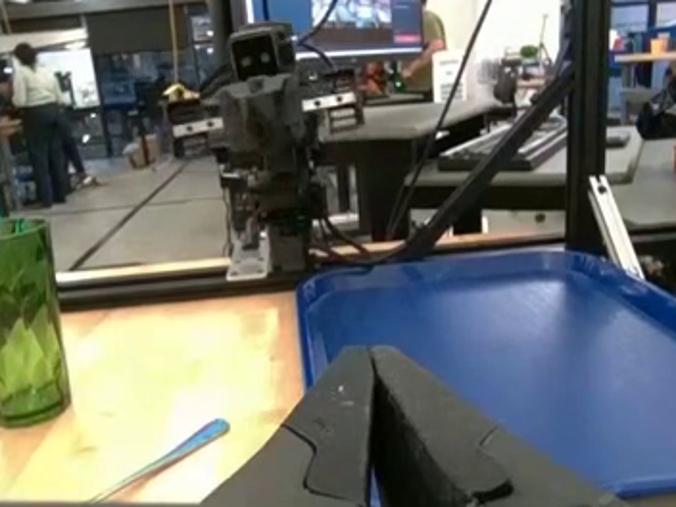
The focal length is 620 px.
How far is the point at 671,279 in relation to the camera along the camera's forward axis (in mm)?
824

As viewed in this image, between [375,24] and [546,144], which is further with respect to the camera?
[375,24]

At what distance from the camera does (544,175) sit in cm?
88.0

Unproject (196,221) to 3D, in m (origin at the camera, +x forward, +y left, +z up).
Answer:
(3.981, 0.912, 0.202)

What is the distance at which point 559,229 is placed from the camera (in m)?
0.873

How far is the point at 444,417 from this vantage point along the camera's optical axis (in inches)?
3.06

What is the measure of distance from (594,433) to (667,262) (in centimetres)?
47.6

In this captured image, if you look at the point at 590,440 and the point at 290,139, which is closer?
the point at 590,440

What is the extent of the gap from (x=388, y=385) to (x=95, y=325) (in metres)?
0.671

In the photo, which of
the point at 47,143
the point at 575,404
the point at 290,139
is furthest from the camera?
the point at 47,143

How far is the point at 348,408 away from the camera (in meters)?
0.080

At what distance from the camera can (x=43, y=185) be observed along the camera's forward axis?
4783mm

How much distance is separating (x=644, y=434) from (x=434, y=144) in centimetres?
78.8

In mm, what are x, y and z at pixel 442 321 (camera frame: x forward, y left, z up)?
(631, -105, -69)

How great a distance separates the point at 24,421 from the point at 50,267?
0.127 meters

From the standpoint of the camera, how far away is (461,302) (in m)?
0.679

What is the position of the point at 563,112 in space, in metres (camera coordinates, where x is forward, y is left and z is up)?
(0.806, -0.286, 0.179)

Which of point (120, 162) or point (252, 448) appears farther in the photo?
point (120, 162)

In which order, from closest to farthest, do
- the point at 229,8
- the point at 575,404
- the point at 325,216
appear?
the point at 575,404 → the point at 325,216 → the point at 229,8

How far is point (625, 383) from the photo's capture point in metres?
0.484

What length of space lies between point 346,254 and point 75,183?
489.4 centimetres

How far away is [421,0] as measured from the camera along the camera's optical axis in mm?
1312

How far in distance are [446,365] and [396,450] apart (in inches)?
18.37
